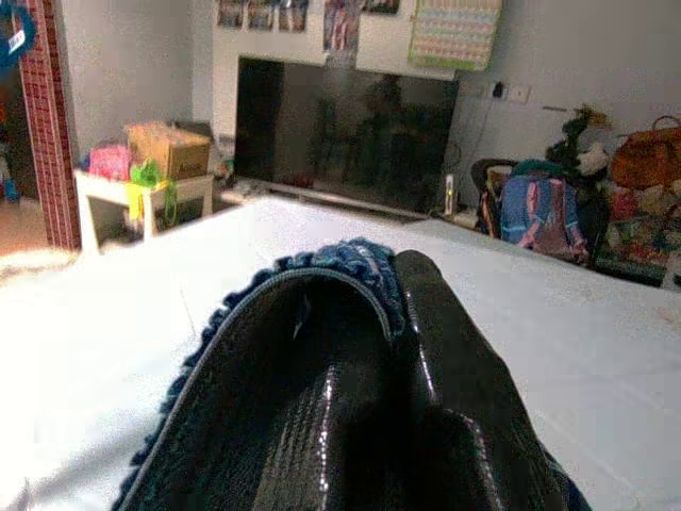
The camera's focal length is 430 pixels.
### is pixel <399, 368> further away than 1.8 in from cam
Yep

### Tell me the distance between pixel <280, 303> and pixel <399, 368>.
1.0 in

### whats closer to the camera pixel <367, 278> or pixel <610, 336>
Pixel <367, 278>

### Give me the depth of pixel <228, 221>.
28.9 in

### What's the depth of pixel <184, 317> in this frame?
17.4 in

